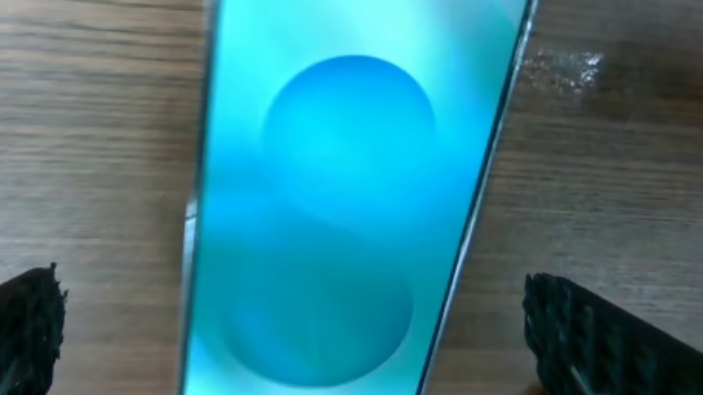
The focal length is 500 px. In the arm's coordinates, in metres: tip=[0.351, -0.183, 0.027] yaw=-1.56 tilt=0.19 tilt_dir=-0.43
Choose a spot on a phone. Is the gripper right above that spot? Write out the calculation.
Phone: pixel (349, 152)
Spot straight below the gripper: (291, 231)
Gap right in the image ≈ 0.013 m
Gap up in the image ≈ 0.020 m
Image right, in the arm's axes = (cos(yaw), sin(yaw)) = (cos(-1.56), sin(-1.56)) = (0.011, -1.000)
Image up, in the arm's axes = (-sin(yaw), cos(yaw)) = (1.000, 0.011)
Move = gap right · image right + gap up · image up = 0.013 · (0.011, -1.000) + 0.020 · (1.000, 0.011) = (0.020, -0.013) m
Goal = tip + move = (0.351, -0.183) + (0.020, -0.013) = (0.371, -0.196) m
Length of the move = √(0.020² + (-0.013)²) = 0.024 m
Lined up (within 0.02 m)? 0.024 ≥ 0.02, so no
